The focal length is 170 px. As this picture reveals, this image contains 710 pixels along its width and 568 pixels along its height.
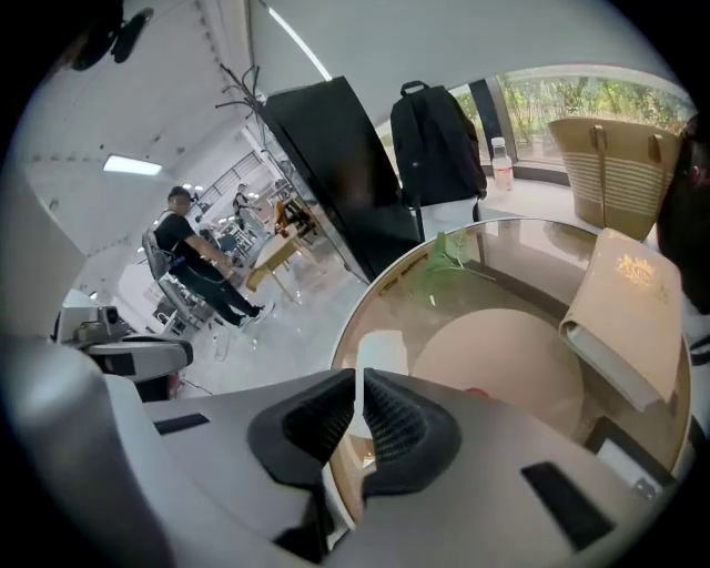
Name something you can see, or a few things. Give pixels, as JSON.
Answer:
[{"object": "card", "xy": [384, 354]}]

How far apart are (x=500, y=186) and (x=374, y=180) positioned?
0.560 meters

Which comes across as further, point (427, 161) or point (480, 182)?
point (427, 161)

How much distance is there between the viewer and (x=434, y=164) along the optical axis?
21.95 inches

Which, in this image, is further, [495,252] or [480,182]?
[480,182]

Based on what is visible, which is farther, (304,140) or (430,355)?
(304,140)

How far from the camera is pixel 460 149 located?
467 mm

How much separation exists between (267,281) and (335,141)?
8.296 feet

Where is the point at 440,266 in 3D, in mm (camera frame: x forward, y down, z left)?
(323, -35, -173)

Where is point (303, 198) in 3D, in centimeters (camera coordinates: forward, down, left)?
(93.3, -52.2, 32.3)

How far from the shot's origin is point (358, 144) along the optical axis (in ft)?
2.135

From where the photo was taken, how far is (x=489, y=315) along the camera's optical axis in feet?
1.465

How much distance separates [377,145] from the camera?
0.689 meters

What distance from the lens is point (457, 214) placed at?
25.48 inches

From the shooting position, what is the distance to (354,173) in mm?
702

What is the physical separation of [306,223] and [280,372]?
2.710 m

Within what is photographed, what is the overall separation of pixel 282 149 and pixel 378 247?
670 millimetres

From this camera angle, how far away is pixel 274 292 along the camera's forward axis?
2144 millimetres
